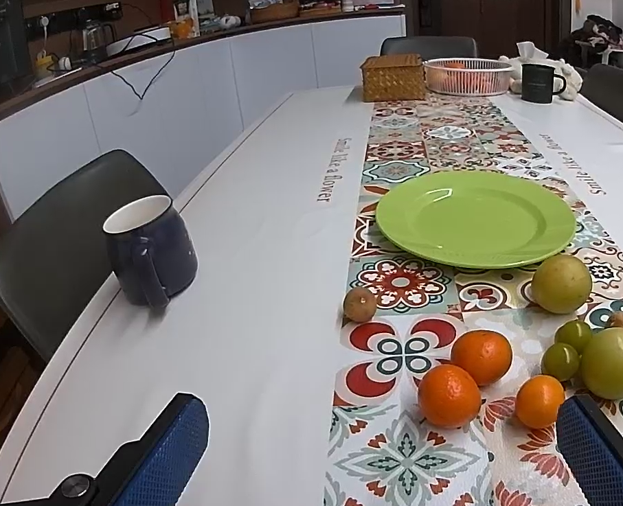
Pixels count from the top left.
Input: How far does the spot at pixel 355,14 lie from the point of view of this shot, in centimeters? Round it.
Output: Maybe 187cm.
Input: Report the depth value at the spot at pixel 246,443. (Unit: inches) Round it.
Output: The camera is 10in from the spot at pixel 246,443.
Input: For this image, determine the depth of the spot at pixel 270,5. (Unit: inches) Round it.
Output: It's 77in away.
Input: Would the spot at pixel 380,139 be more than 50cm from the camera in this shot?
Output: yep
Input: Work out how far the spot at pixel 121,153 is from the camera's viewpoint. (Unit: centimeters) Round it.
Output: Approximately 64cm.
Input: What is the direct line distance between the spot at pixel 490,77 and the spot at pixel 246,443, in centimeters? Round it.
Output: That's roughly 105cm.
